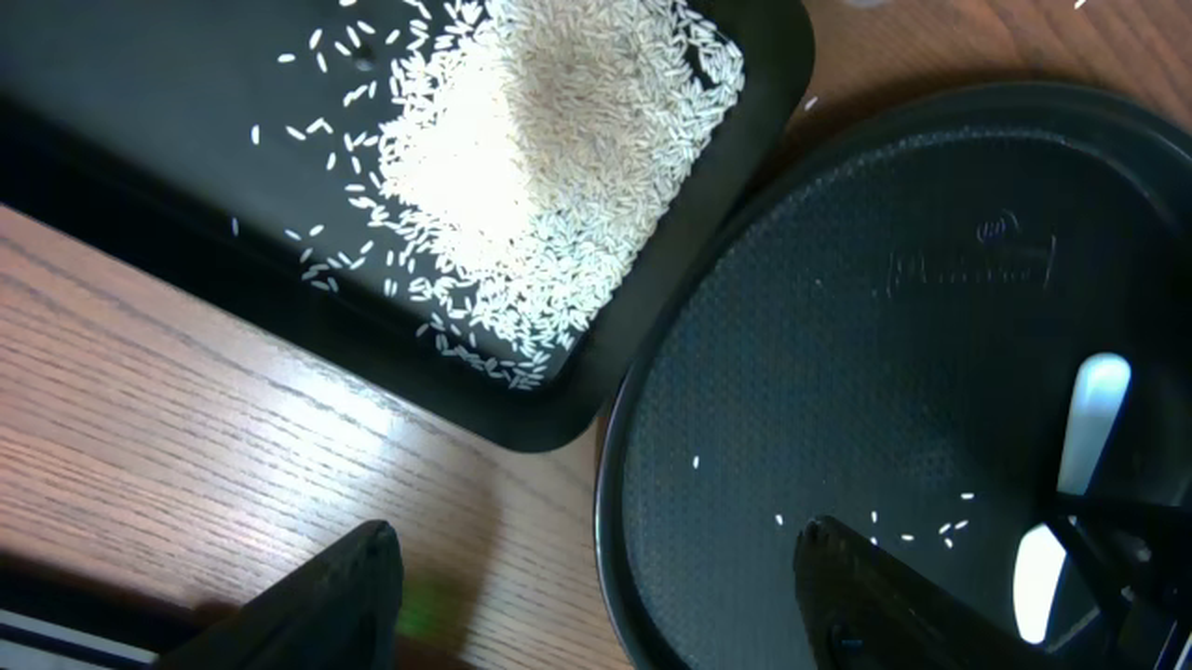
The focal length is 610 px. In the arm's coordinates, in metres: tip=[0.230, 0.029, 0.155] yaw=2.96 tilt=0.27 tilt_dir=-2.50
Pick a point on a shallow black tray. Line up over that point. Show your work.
Shallow black tray: pixel (112, 112)
Where the gripper would land: (524, 319)
Error right in the image ≈ -0.141 m
Error up in the image ≈ 0.079 m
Image right, in the arm's axes = (cos(yaw), sin(yaw)) = (cos(2.96), sin(2.96)) = (-0.984, 0.181)
Image up, in the arm's axes = (-sin(yaw), cos(yaw)) = (-0.181, -0.984)
Move = error right × image right + error up × image up = -0.141 × (-0.984, 0.181) + 0.079 × (-0.181, -0.984) = (0.124, -0.103) m
Target = tip + move = (0.230, 0.029) + (0.124, -0.103) = (0.354, -0.074) m
Distance to move = √(0.124² + (-0.103)²) = 0.161 m
Already lined up (within 0.02 m)? 0.161 ≥ 0.02, so no
